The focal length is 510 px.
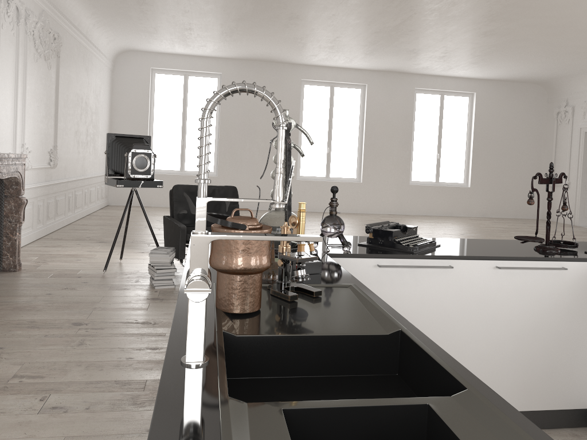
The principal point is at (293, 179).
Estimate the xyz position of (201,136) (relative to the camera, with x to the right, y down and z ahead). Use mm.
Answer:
(-183, -85, 1010)

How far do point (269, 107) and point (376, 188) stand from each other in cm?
359

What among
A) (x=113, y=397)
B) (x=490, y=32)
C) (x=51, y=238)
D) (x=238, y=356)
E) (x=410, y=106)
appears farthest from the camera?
(x=410, y=106)

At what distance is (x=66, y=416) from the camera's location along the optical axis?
8.15 feet

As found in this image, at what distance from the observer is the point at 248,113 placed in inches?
511

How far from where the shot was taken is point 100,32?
10.2 m

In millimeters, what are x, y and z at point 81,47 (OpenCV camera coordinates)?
(-3899, -2429, 9303)

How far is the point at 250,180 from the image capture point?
13061mm

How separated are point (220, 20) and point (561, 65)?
787cm

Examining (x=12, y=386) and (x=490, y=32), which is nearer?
(x=12, y=386)

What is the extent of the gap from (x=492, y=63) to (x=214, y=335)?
39.8 ft

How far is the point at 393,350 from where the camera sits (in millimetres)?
1297

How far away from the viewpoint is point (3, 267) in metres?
5.31

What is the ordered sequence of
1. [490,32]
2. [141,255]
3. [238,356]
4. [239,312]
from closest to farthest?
1. [238,356]
2. [239,312]
3. [141,255]
4. [490,32]

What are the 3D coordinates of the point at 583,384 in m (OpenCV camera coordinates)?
(1.50, 1.06, 2.61)

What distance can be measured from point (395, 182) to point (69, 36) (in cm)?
872

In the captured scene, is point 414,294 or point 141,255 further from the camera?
point 141,255

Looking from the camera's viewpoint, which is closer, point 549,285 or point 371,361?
point 371,361

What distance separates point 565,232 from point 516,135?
3790 mm

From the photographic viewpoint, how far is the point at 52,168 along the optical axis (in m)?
7.86

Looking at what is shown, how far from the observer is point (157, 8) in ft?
28.6

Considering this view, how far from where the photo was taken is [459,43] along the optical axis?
1015cm

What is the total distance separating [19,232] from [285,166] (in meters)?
4.24
